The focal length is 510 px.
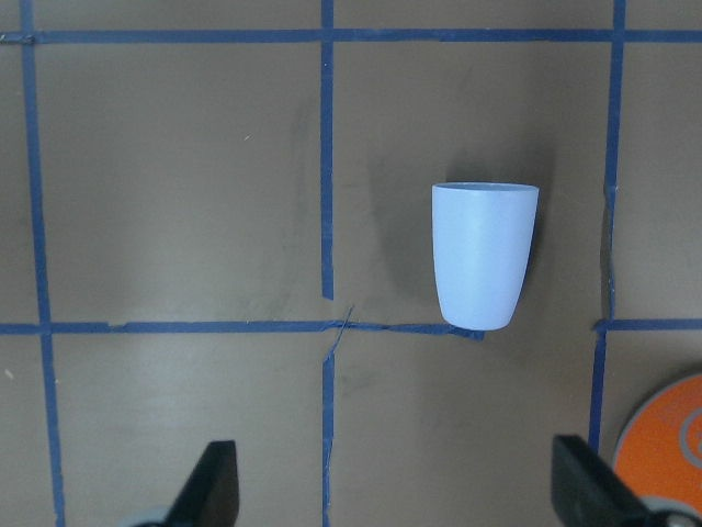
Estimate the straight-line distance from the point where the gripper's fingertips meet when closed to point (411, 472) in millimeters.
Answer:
329

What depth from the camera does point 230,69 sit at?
0.41m

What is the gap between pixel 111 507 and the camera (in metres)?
0.46

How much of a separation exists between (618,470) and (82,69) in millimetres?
564

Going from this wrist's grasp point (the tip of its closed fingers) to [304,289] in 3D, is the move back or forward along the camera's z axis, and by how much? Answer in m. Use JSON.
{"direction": "forward", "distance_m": 0.277}

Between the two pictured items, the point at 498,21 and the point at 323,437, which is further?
the point at 323,437

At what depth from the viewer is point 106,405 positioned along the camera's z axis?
45.0 centimetres

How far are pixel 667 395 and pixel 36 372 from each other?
546 millimetres

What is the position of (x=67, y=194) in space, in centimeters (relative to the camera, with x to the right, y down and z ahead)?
(-23.8, -5.9, 42.5)

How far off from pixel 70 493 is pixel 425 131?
45.0 cm

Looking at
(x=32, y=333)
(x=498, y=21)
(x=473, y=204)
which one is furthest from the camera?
(x=32, y=333)

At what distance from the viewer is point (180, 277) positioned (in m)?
0.43

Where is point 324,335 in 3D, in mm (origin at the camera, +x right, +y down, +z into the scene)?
(-25, 61, 443)

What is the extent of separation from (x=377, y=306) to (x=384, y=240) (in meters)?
0.06

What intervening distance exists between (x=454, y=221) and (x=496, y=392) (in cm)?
17.4

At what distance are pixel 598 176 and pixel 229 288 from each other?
12.81 inches

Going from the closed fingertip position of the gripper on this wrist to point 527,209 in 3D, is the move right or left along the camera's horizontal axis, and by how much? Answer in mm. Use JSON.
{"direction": "right", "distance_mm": 112}

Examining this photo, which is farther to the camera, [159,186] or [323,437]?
[323,437]

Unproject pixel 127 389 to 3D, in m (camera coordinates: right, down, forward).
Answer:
(-0.198, 0.109, 0.448)

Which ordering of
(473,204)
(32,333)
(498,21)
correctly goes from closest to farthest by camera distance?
1. (473,204)
2. (498,21)
3. (32,333)

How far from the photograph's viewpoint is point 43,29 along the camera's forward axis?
1.337 feet

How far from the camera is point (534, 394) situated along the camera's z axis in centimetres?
45.1

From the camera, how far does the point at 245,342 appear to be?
1.453 feet

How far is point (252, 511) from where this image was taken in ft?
1.52

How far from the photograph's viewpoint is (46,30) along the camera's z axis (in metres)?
0.41

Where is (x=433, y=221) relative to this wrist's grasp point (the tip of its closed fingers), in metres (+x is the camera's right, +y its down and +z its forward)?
(0.050, -0.092, 0.232)

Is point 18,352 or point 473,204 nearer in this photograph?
point 473,204
